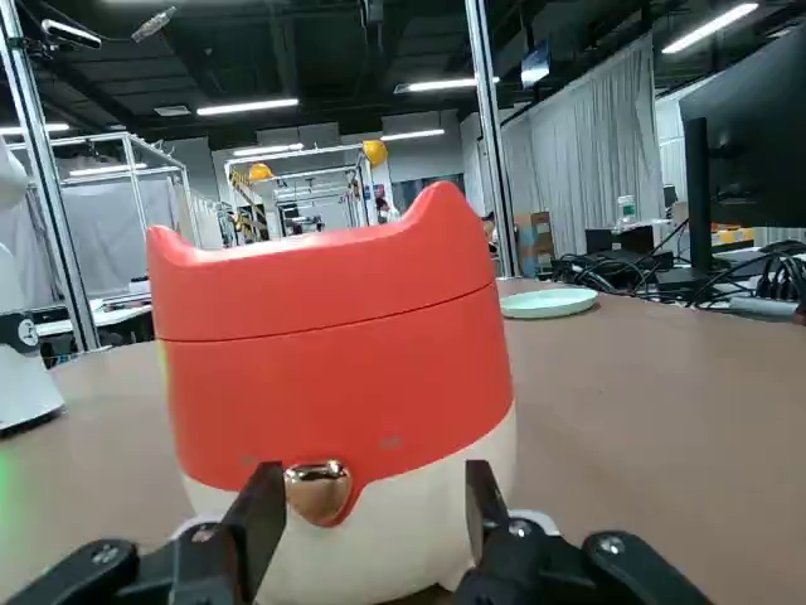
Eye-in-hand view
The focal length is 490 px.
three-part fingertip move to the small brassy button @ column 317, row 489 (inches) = left by 0.9 / down by 0.6 / forward by 0.8
